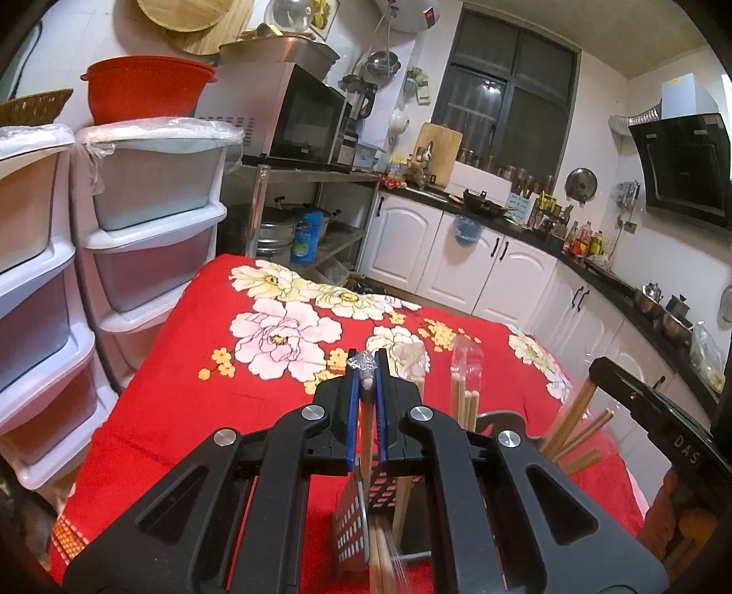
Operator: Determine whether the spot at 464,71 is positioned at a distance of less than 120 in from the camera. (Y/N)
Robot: Y
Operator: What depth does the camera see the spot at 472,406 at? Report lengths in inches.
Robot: 5.7
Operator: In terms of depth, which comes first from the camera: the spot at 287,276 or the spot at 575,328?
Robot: spot at 287,276
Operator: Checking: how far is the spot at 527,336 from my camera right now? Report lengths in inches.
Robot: 24.0
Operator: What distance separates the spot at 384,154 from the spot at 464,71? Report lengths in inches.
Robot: 44.2
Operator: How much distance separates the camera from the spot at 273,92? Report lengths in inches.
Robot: 20.5
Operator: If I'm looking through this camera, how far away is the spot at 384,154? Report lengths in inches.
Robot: 74.0
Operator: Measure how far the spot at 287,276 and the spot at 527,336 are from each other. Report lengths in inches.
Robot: 22.5
